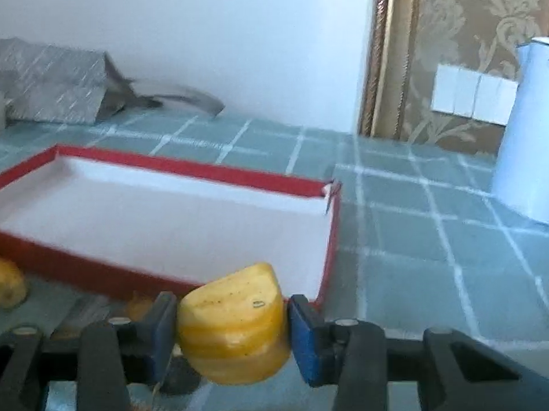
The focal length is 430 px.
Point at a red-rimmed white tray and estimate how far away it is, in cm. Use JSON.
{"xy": [110, 223], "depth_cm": 38.3}
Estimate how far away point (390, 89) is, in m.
0.732
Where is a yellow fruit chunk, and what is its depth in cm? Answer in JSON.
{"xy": [233, 338], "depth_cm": 12.0}
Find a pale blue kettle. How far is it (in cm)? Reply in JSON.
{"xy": [548, 169], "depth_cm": 43.8}
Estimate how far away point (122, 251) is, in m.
0.344
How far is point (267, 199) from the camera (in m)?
0.430
